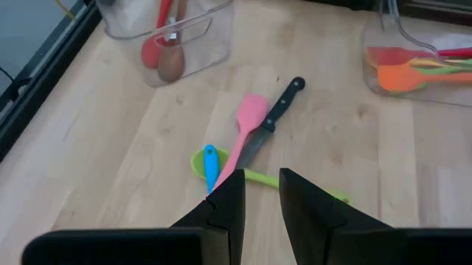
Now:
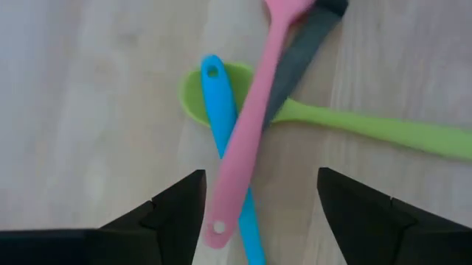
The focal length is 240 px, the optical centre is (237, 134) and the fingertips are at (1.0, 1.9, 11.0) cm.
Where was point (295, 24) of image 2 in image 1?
[251, 133]
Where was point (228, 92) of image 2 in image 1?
[216, 162]
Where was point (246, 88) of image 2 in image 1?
[225, 161]
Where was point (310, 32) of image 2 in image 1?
[257, 138]
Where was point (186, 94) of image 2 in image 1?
[195, 162]
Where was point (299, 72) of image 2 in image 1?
[251, 156]
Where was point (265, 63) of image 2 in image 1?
[235, 150]
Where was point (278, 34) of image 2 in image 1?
[242, 137]
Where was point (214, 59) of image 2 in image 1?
[210, 146]
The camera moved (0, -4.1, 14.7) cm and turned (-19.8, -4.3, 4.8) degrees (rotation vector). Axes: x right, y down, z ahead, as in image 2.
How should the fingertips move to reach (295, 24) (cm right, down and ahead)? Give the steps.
Same point in image 1: (251, 133)
Lens distortion: small
Without the rotation = (251, 133) rotated by (19.8, 4.3, -4.8) degrees = (267, 44)
Parallax in x = 267 - 295 = -28 px
Pixels from centre = 267 - 237 = 30 px
Depth = (focal length · move right - pixels from centre · move ahead) / parallax = (240 · 0 - 30 · 14.7) / (-28) = (0 - 441) / (-28) = -441 / (-28) = 15.8 cm
Right of the camera = (x - centre x) · depth / focal length = (295 - 237) · 15.8 / 240 = 3.8 cm
Down from the camera = (y - centre y) · depth / focal length = (24 - 134) · 15.8 / 240 = -7.2 cm
From the fingertips = (right, down, depth) - fingertips = (3.8, -7.2, 15.8) - (1.0, 1.9, 11.0) = (2.8, -9.1, 4.8) cm
Between the fingers? no
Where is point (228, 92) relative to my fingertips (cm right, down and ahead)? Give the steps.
Same point in image 1: (216, 162)
Lens distortion: small
Without the rotation = (216, 162) rotated by (19.8, 4.3, -4.8) degrees = (233, 79)
Parallax in y = 79 - 92 = -13 px
Pixels from centre = 79 - 134 = -55 px
Depth = (focal length · move down - pixels from centre · move ahead) / parallax = (240 · (-4.1) - (-55) · 14.7) / (-13) = (-984 - (-808.5)) / (-13) = -175.5 / (-13) = 13.5 cm
Right of the camera = (x - centre x) · depth / focal length = (228 - 237) · 13.5 / 240 = -0.5 cm
Down from the camera = (y - centre y) · depth / focal length = (92 - 134) · 13.5 / 240 = -2.4 cm
From the fingertips = (right, down, depth) - fingertips = (-0.5, -2.4, 13.5) - (1.0, 1.9, 11.0) = (-1.5, -4.3, 2.5) cm
Between the fingers? no
